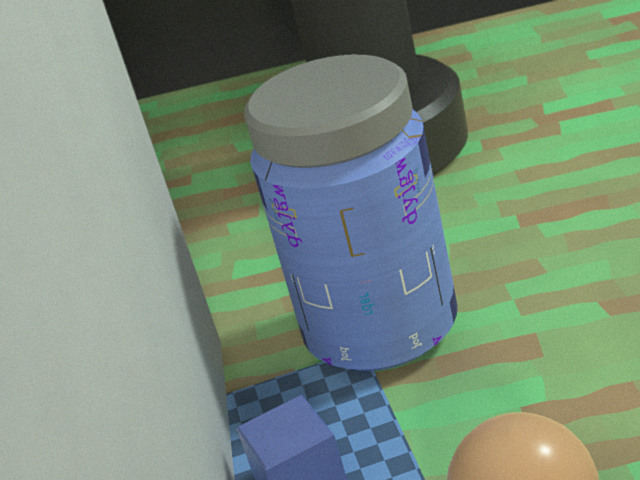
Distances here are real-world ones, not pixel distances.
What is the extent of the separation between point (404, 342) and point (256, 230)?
0.454ft

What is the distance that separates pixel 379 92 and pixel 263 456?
0.12 meters

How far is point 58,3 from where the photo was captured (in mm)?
274

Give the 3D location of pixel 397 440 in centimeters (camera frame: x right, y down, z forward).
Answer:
(2.6, 6.7, 36.3)

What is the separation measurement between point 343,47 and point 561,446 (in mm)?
241

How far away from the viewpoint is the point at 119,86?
34.1 cm

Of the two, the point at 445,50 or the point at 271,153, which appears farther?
the point at 445,50

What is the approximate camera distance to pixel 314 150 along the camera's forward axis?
1.123ft

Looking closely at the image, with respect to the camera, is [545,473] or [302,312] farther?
[302,312]

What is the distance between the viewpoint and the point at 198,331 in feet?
1.22

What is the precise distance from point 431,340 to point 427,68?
180mm

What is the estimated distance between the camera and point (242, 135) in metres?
0.59

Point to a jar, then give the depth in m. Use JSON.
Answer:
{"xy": [353, 210], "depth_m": 0.351}

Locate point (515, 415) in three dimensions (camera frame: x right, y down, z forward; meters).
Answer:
(0.055, 0.049, 0.303)

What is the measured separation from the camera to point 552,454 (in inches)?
11.36

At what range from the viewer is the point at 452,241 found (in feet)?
1.50

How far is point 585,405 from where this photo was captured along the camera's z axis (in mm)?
359

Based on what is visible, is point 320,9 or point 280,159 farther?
point 320,9
